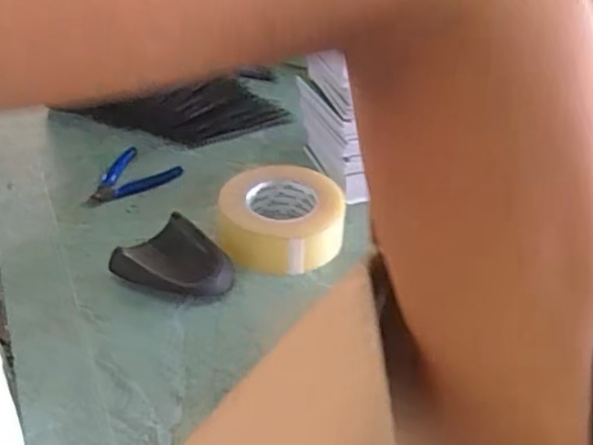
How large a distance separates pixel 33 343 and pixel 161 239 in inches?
6.47

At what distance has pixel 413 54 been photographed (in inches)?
6.52

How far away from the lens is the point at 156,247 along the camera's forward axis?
0.669m

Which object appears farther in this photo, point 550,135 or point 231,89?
point 231,89

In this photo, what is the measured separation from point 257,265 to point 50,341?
0.728ft

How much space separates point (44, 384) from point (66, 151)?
0.408 meters

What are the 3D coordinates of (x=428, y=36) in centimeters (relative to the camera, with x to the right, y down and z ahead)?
(3.4, -4.7, 16.3)

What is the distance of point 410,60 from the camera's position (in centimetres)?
16.7

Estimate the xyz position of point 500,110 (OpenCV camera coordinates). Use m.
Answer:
(0.052, -0.029, 0.166)

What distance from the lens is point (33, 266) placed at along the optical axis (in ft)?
2.174

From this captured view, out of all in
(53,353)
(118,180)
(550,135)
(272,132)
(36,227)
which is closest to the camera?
(550,135)

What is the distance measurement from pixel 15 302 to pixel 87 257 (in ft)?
0.285

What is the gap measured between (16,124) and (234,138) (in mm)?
322

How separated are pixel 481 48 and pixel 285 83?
0.929 metres

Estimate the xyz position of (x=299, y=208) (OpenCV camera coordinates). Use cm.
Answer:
(0.3, -1.6, 73.0)

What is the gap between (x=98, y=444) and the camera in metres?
0.495

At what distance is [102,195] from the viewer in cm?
76.4

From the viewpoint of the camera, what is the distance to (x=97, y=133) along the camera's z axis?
904 mm

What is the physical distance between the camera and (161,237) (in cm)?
67.2

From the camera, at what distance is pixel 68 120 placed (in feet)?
2.975

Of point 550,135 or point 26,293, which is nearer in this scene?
point 550,135

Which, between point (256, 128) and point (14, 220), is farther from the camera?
point (256, 128)

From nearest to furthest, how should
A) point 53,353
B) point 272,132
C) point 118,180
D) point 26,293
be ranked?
point 53,353
point 26,293
point 118,180
point 272,132
